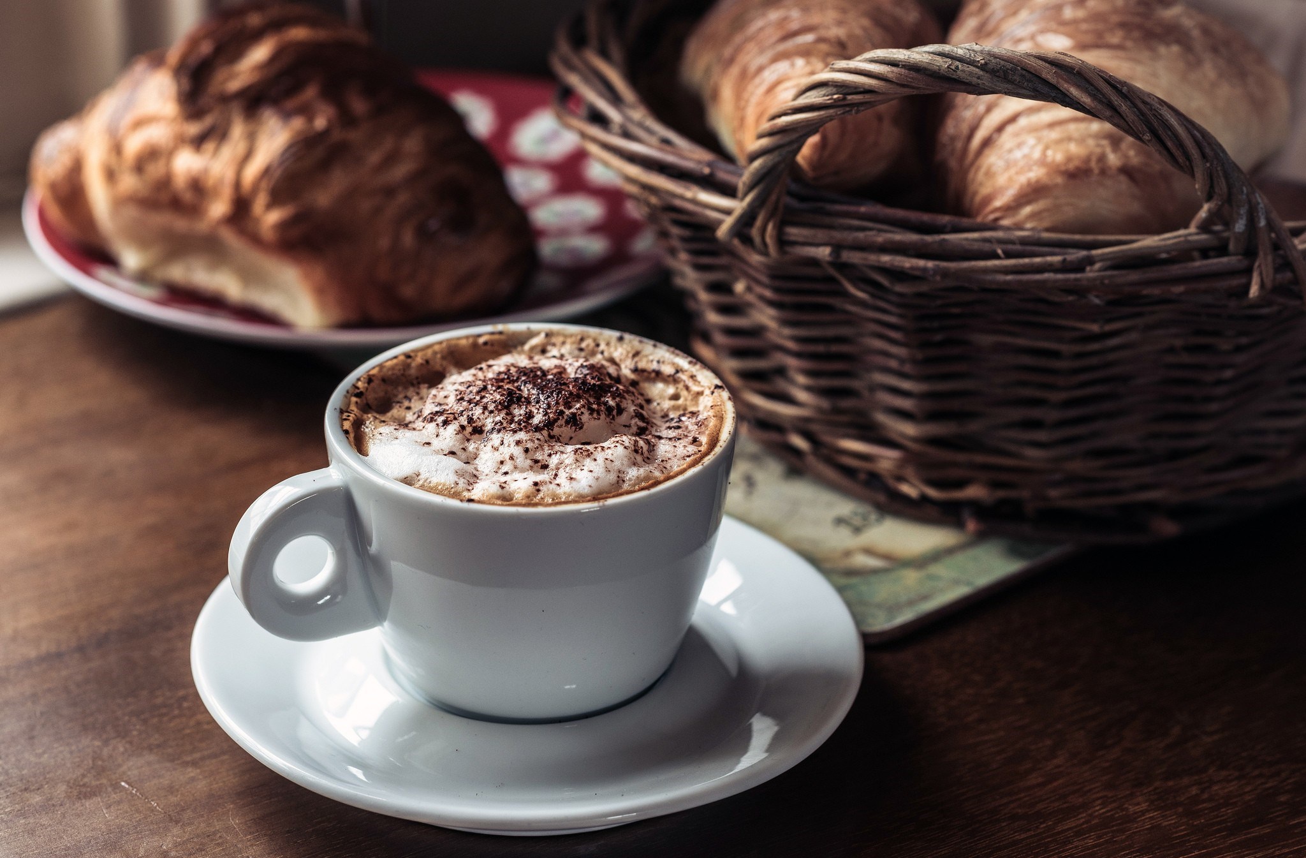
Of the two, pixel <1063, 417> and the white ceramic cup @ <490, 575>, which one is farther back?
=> Pixel <1063, 417>
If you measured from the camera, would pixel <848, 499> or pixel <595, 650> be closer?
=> Pixel <595, 650>
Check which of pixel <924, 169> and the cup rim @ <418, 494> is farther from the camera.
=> Pixel <924, 169>
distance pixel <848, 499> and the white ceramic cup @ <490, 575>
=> 0.166 m
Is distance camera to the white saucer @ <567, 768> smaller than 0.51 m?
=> Yes
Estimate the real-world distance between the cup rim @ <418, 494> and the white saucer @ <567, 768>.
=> 0.065 m
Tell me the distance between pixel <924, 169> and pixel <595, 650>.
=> 0.192 m
